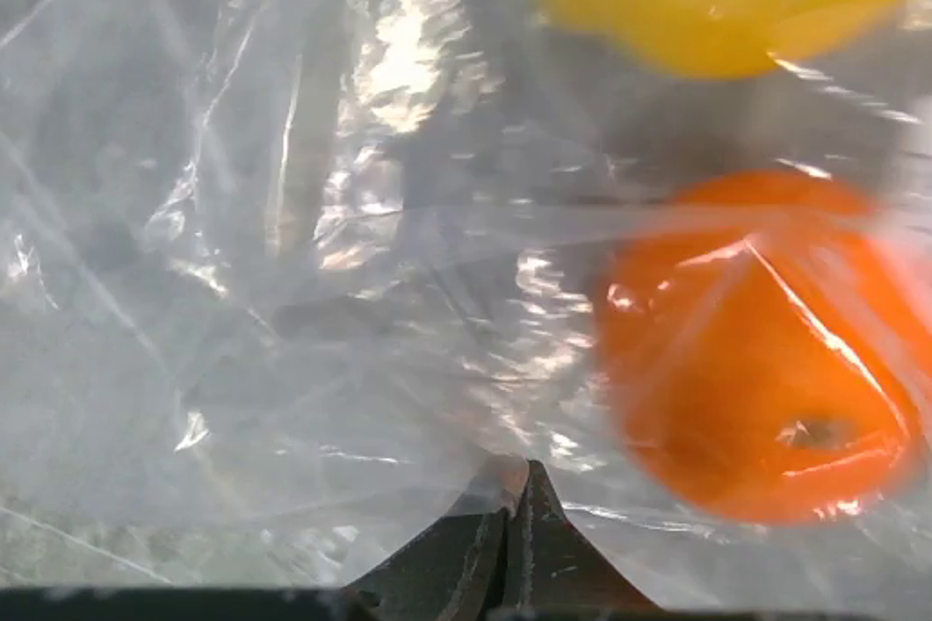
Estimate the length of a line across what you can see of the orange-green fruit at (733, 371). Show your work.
Actual size ≈ 8.1 cm
Opposite edges: (620, 429), (903, 285)
Size in pixels = √((903 - 620)² + (429 - 285)²) = 318 px
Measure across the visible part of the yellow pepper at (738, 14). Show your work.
Actual size ≈ 7.8 cm
Opposite edges: (546, 14), (885, 14)
Size in pixels = 885 - 546 = 339 px
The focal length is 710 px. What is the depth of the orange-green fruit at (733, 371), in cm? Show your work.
Depth = focal length · actual size / size in pixels = 710 · 8.1 / 318 = 18.1 cm
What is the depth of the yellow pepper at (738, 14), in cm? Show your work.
Depth = focal length · actual size / size in pixels = 710 · 7.8 / 339 = 16.3 cm
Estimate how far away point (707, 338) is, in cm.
17.0
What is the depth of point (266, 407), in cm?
19.6
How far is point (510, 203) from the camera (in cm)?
17.5
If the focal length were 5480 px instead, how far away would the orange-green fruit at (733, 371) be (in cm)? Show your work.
Depth = focal length · actual size / size in pixels = 5480 · 8.1 / 318 = 139.6 cm
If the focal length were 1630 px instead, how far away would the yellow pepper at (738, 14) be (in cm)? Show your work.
Depth = focal length · actual size / size in pixels = 1630 · 7.8 / 339 = 37.5 cm
